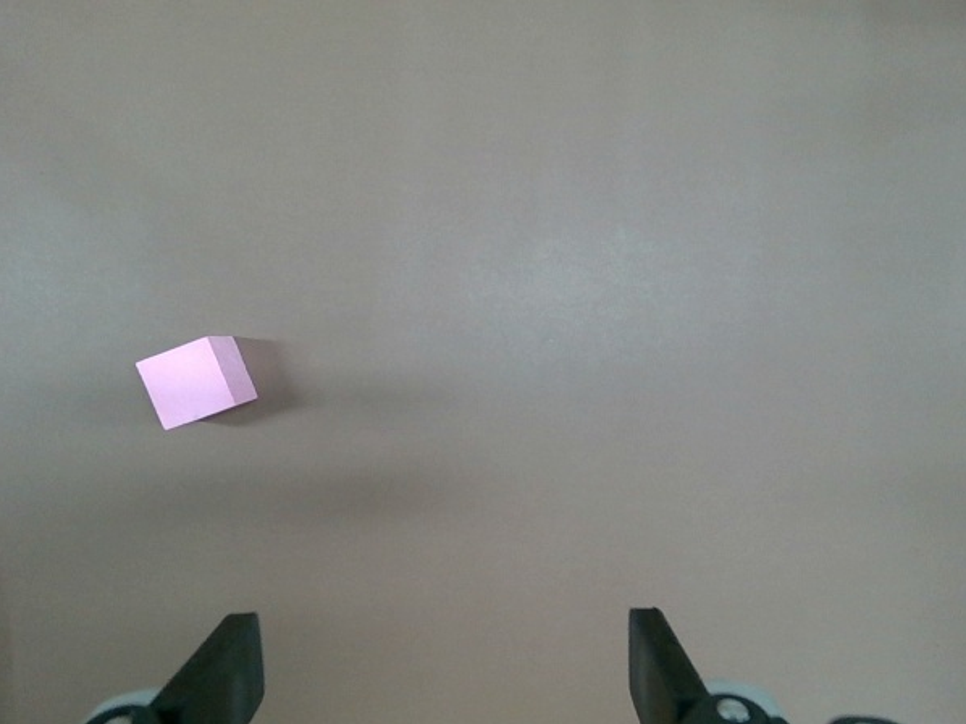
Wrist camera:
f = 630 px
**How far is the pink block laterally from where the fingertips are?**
Left 8.6 inches.

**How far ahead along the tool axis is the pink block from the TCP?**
Approx. 13.3 inches.

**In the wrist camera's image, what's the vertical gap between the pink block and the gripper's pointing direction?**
Up 1.1 inches.

